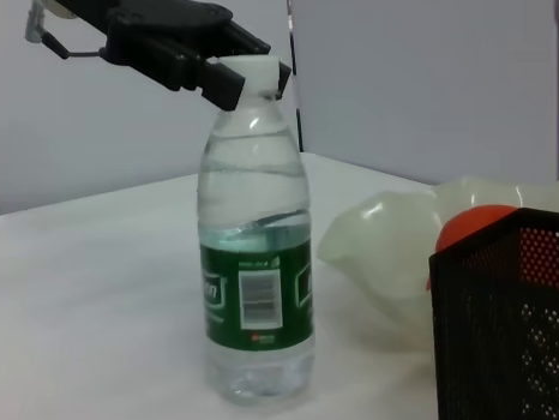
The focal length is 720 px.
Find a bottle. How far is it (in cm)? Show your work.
Pixel: (254, 282)
Endpoints: (249, 56), (259, 400)
Size in pixels = √((259 - 249)² + (400 - 56)²) = 344 px
Real size ≈ 18.5 cm
Distance = focal length · real size / size in pixels = 720 · 18.5 / 344 = 38.7 cm
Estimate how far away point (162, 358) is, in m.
0.46
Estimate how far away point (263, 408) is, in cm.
39.2
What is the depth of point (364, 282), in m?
0.42
